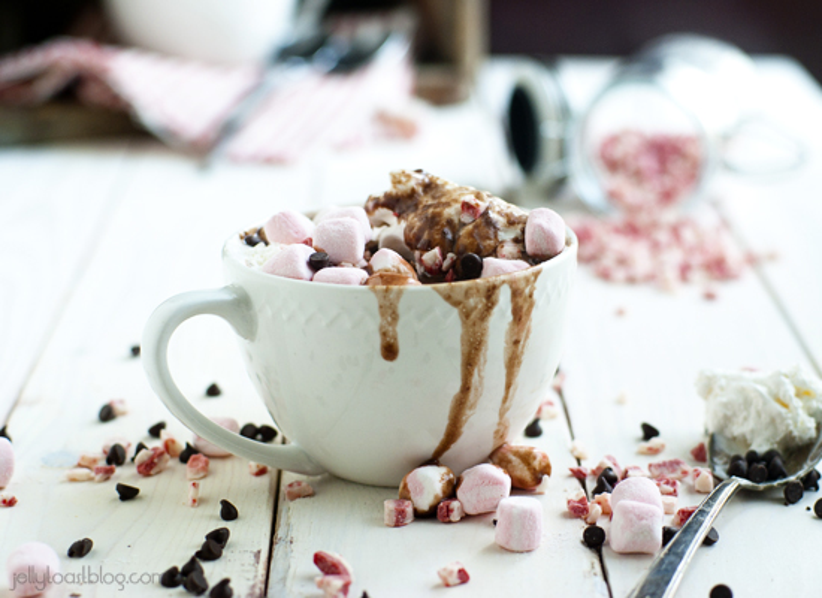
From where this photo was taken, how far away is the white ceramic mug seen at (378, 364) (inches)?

15.1

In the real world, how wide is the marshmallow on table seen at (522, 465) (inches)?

0.5

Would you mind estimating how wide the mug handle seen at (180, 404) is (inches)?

1.3

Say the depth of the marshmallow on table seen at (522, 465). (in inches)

16.1

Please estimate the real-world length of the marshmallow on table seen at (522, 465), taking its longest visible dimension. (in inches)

0.7

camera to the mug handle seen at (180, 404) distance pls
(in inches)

15.6

